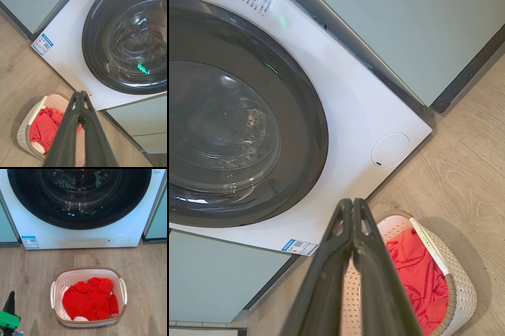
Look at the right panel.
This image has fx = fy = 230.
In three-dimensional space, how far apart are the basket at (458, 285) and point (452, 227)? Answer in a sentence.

Taking depth into account, the basket at (458, 285) and point (452, 227) are 0.204 m apart.

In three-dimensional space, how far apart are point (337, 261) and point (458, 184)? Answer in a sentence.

Taking depth into account, point (337, 261) and point (458, 184) are 0.541 m apart.

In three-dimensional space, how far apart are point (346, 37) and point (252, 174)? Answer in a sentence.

Taking depth into account, point (346, 37) and point (252, 174) are 0.380 m apart.

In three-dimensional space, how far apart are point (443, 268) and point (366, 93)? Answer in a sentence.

Taking depth into account, point (443, 268) and point (366, 93) are 0.376 m apart.

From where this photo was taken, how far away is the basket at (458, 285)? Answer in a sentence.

The depth at the basket at (458, 285) is 0.324 m.

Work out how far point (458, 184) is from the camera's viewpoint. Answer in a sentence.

Point (458, 184) appears at a camera distance of 0.530 m.

